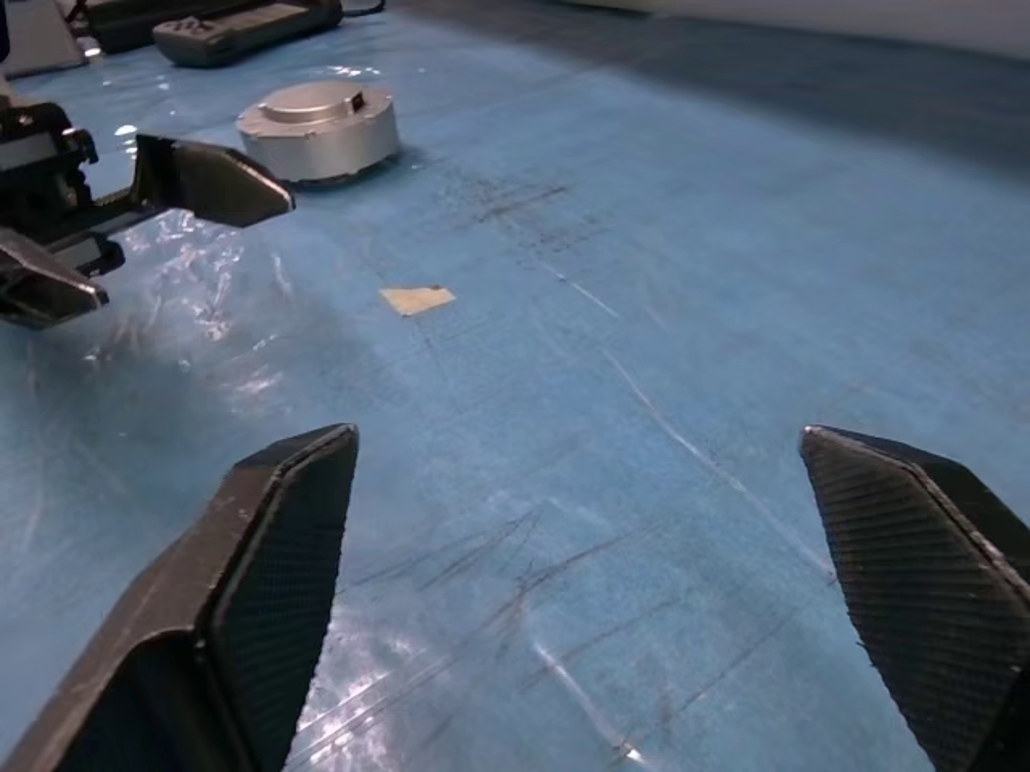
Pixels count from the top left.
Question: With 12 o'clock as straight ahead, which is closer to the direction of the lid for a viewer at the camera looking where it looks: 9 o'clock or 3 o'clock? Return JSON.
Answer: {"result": "9 o'clock"}

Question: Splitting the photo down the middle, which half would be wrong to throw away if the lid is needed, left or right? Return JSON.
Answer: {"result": "left"}

